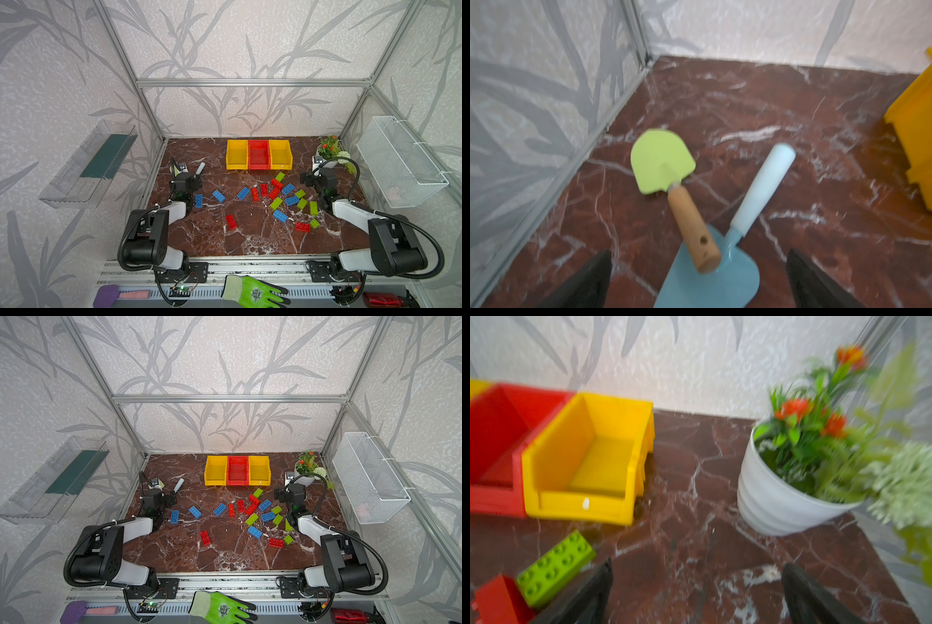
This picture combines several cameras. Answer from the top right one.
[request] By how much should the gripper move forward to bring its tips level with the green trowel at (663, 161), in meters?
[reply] 0.140 m forward.
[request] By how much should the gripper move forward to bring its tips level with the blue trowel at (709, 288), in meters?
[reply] 0.020 m forward.
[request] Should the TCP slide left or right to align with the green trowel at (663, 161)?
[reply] My answer: left.
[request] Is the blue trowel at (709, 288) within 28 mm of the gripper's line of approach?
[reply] no
